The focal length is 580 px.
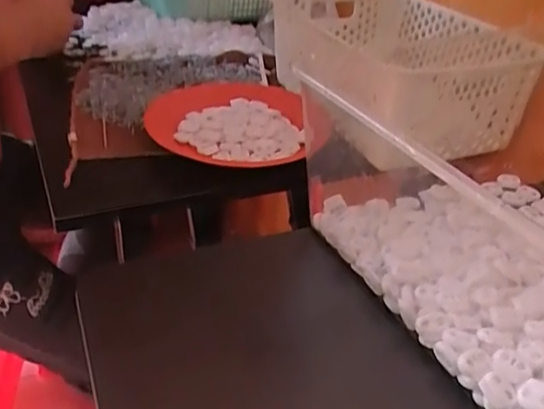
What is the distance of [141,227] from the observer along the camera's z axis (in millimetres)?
534

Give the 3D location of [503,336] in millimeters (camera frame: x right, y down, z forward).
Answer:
(150, 85, 374)

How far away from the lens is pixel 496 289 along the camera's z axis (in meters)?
0.408

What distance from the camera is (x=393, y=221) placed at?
19.85 inches

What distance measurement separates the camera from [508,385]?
1.118ft

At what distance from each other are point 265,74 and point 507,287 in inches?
19.86

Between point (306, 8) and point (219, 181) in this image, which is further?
point (306, 8)

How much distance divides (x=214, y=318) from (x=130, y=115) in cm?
32.7

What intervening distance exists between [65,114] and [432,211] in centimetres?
56.5

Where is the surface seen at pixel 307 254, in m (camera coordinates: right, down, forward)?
(0.029, 0.042, 0.478)

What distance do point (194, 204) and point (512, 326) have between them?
0.982 ft

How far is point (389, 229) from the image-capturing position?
0.488m

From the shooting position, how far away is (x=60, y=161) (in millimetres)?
973

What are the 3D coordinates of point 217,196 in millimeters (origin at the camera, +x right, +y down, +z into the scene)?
(-52, -7, 553)

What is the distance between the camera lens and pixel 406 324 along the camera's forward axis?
15.85 inches

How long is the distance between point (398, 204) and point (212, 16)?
69.8 centimetres

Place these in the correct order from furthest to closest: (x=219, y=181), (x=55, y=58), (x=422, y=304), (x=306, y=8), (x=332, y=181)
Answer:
(x=306, y=8) → (x=55, y=58) → (x=332, y=181) → (x=219, y=181) → (x=422, y=304)

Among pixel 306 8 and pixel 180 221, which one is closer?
pixel 180 221

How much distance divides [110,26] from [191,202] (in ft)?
1.886

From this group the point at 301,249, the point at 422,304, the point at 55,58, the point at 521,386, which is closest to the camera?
the point at 521,386

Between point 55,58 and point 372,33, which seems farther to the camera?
point 372,33

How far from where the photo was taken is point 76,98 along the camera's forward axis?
2.303ft

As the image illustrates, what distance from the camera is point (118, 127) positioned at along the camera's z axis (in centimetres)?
63.7
